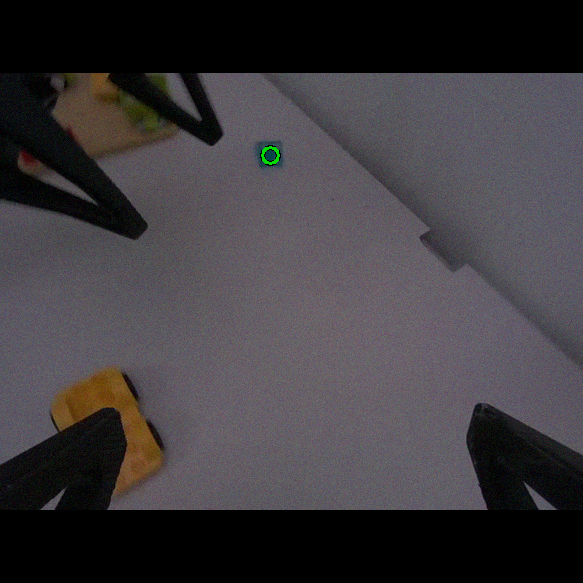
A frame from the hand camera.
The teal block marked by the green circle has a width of 38 mm.
